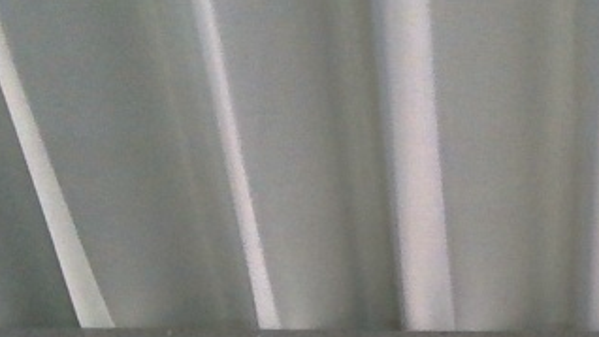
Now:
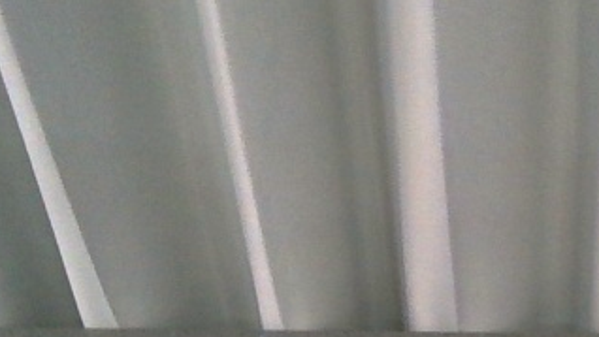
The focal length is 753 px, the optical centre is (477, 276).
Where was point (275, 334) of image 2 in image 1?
[272, 333]
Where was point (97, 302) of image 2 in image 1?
[93, 301]
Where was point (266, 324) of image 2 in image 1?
[263, 323]
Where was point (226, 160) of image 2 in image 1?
[223, 160]
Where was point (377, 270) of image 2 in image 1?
[374, 269]
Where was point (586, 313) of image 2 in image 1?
[583, 312]
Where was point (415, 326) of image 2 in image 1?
[412, 325]
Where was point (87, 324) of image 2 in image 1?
[84, 324]
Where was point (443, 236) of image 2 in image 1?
[440, 235]
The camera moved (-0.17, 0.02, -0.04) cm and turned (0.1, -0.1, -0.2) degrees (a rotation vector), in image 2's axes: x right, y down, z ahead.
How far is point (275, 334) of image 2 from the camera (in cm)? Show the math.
Match in image 1: (272, 333)
Lens distortion: small
Without the rotation = (272, 333) rotated by (-0.1, 0.1, 0.2) degrees = (273, 334)
Parallax in x = 273 - 275 = -2 px, too small to triangulate
Estimated depth: about 64.8 cm
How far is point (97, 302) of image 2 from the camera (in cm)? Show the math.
Match in image 1: (93, 301)
Lens distortion: small
Without the rotation = (93, 301) rotated by (-0.1, 0.1, 0.2) degrees = (95, 301)
Parallax in x = 95 - 97 = -2 px, too small to triangulate
Estimated depth: about 64.9 cm
